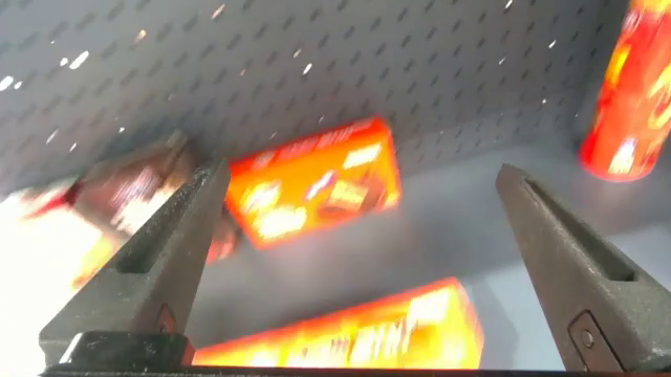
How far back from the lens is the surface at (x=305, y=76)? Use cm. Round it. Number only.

31

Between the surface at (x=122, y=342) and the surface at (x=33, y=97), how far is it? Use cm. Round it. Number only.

32

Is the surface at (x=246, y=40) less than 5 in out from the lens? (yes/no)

No

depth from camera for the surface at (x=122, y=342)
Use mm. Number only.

61

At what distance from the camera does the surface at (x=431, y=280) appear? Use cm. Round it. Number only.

32

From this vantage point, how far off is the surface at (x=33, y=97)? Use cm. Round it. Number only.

28

